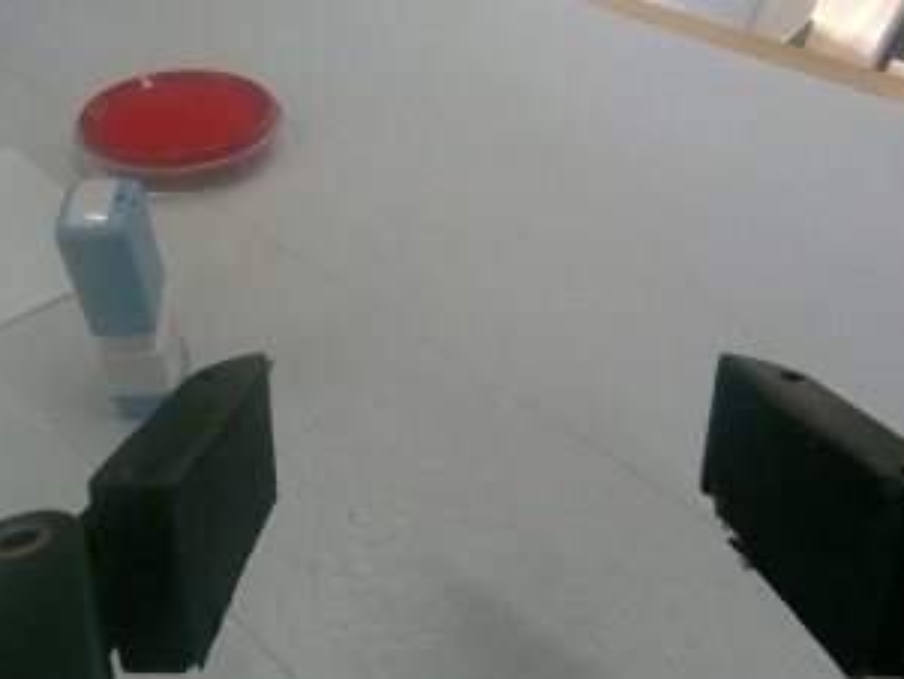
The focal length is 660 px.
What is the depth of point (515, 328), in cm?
20.6
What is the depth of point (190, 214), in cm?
23.9
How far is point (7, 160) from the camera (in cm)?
25.9
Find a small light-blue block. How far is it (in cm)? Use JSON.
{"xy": [106, 244], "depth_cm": 13.6}
